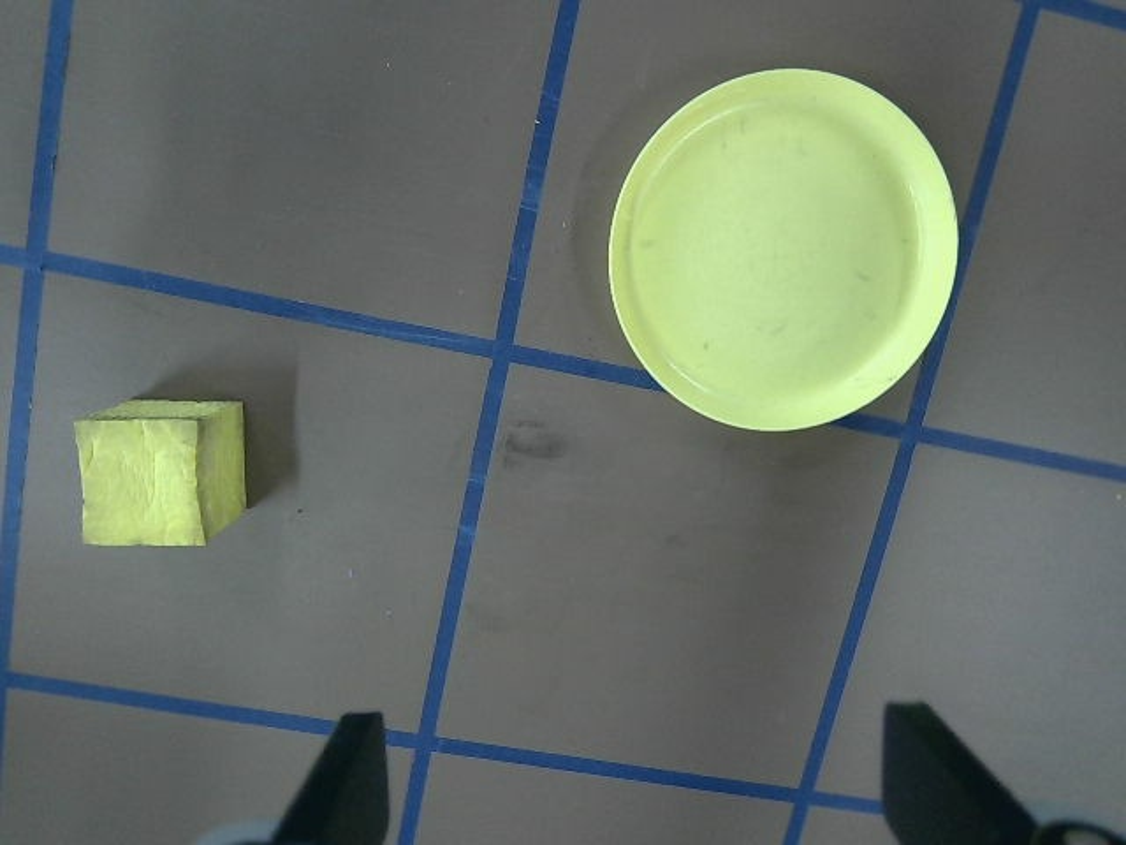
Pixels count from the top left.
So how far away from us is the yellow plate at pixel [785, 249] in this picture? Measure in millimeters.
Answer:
435mm
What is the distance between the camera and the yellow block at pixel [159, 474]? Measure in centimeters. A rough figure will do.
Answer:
38cm
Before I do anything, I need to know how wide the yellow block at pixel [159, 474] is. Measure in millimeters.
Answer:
80mm
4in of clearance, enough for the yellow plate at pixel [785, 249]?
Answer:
no
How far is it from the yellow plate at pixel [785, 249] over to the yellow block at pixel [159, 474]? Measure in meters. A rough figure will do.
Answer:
0.33m
